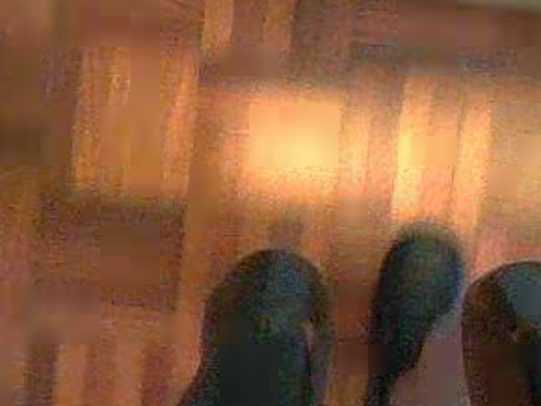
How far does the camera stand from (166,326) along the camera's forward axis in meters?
0.639

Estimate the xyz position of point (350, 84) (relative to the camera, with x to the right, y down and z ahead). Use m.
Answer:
(0.066, -0.096, 0.619)

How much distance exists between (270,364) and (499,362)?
29mm

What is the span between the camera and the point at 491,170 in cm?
60.7

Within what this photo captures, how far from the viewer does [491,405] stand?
88 millimetres

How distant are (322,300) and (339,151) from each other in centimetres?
53.2

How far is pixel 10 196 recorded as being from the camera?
25.53 inches

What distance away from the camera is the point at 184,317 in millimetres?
639

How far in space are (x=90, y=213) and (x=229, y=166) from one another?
0.408 ft

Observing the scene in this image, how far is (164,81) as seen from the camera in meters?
0.636

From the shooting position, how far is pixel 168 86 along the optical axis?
0.636 m

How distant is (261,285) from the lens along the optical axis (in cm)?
9.1

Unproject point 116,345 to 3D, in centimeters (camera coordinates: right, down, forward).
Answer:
(-13.1, 12.3, 64.3)

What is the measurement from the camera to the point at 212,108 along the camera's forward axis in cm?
63.2

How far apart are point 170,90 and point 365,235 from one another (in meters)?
0.202

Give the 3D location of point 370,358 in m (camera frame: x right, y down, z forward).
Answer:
(0.084, 0.132, 0.617)

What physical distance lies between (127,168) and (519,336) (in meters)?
0.582

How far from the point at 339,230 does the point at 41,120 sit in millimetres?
264
